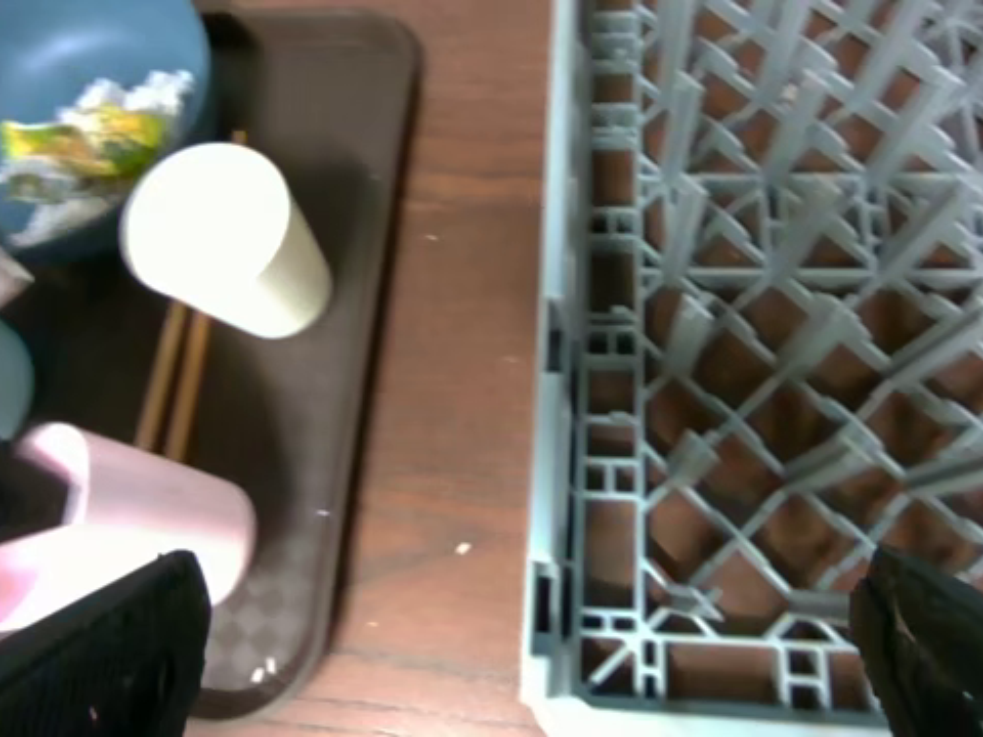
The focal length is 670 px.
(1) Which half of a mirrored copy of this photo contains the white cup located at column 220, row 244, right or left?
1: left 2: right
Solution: 2
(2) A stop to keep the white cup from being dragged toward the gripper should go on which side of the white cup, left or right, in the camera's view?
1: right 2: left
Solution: 1
